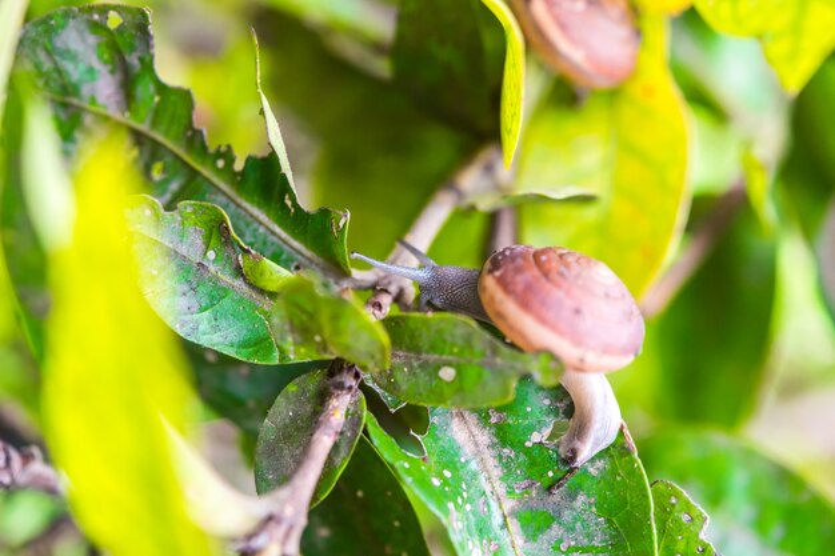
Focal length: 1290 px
Prompt: What gripper opening do I need for the thin twig located at 428,231?
Response: 4 mm.

Prompt: Roughly how long would you say the dark green leaf located at 235,303 is?
Response: 37 mm.

Prompt: Say the depth of the dark green leaf located at 235,303.
Response: 171 mm.

